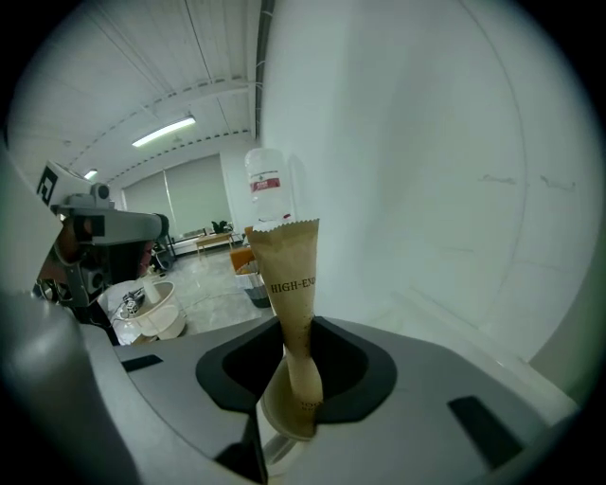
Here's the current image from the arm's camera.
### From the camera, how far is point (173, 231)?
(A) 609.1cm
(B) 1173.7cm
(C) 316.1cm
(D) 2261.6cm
C

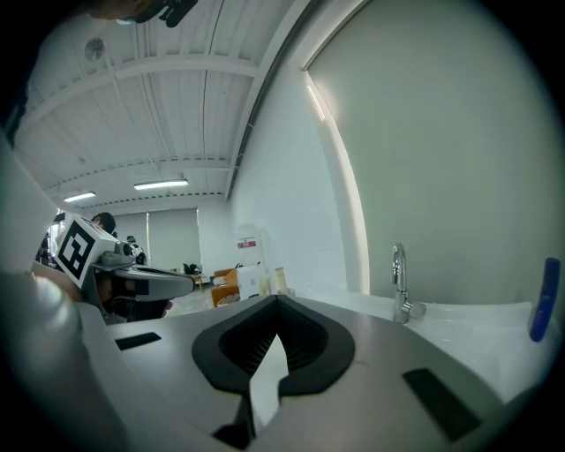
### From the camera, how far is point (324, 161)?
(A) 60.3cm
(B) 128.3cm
A

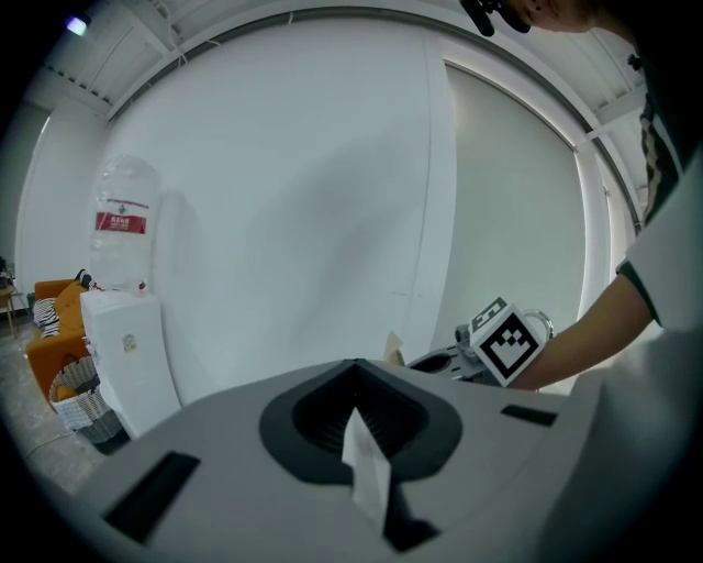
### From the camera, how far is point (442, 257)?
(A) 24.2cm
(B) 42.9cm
B

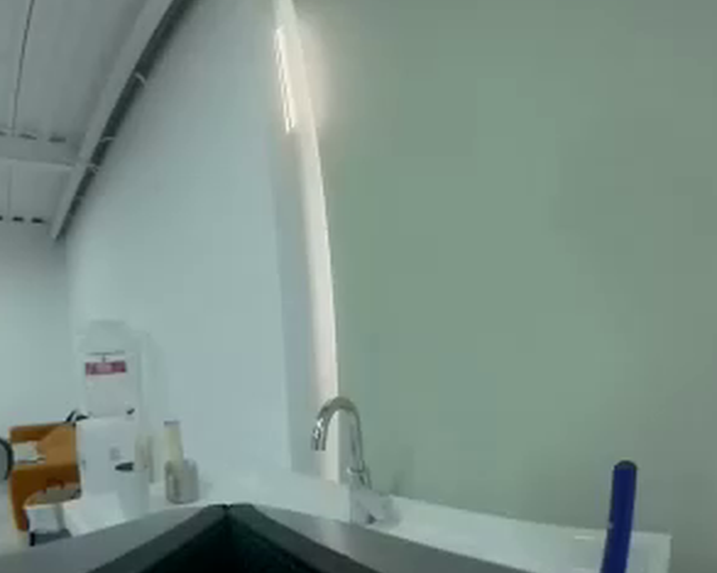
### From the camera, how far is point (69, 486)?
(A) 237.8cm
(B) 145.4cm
B

